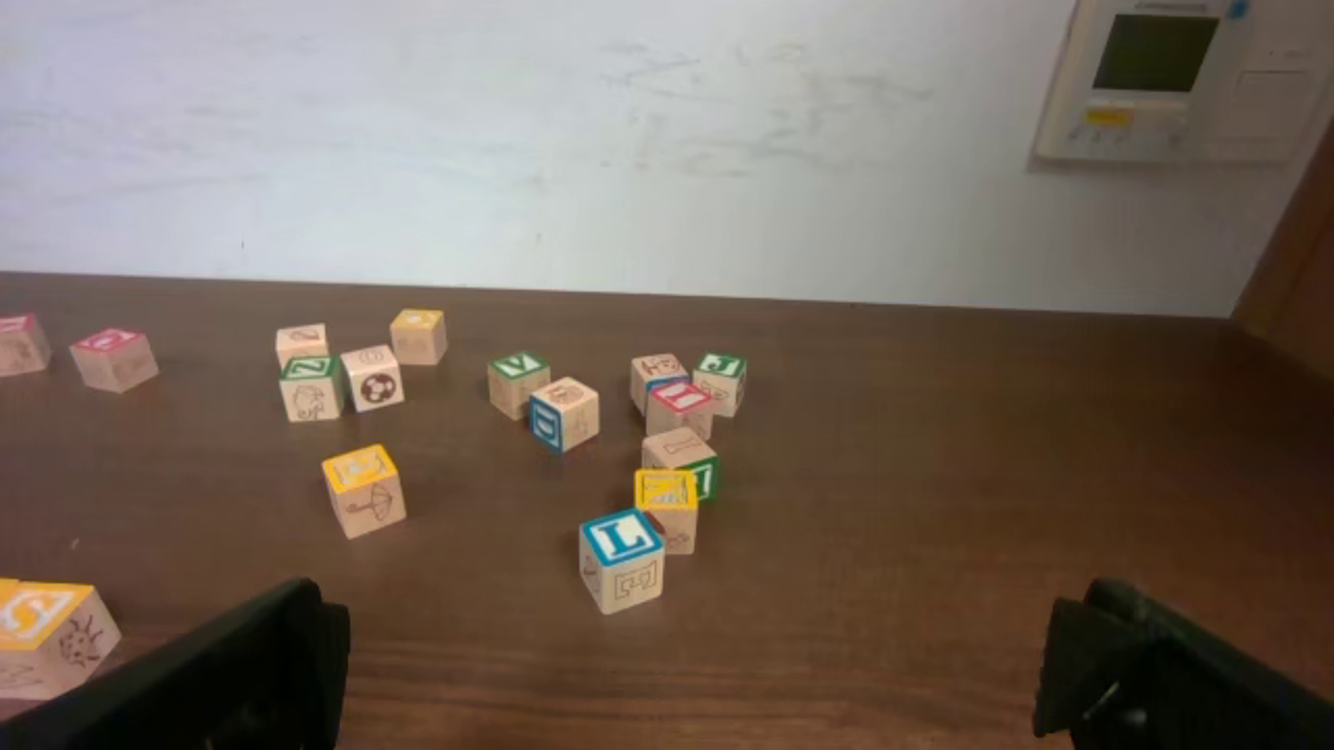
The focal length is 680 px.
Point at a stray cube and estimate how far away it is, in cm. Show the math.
Location: (622, 559)
Edges: (608, 518), (637, 603)
Apparent span = √((637 − 608)² + (603 − 518)²) = 90 px
Real span ≈ 4.0 cm
Depth = focal length × real span ÷ apparent span = 680 × 4.0 ÷ 90 = 30.2 cm
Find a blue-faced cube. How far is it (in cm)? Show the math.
Location: (563, 403)
Edges: (531, 430), (596, 398)
Apparent span = √((596 − 531)² + (430 − 398)²) = 72 px
Real span ≈ 4.6 cm
Depth = focal length × real span ÷ apparent span = 680 × 4.6 ÷ 72 = 43.4 cm
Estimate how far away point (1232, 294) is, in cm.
63.0
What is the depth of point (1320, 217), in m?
0.564
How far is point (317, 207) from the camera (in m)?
0.582
